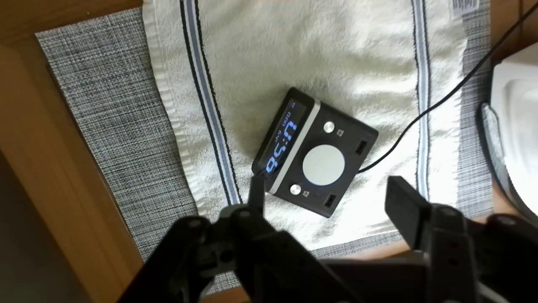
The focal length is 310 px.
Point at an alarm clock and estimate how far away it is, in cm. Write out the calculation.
Position in the image: (323, 165)
Endpoints: (288, 201), (335, 108)
Size in pixels = √((335 − 288)² + (201 − 108)²) = 104 px
True size ≈ 9.4 cm
Distance from the camera = focal length × true size ÷ size in pixels = 310 × 9.4 ÷ 104 = 28.0 cm
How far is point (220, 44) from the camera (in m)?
0.297
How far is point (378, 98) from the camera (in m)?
0.330
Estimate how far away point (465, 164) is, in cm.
37.7
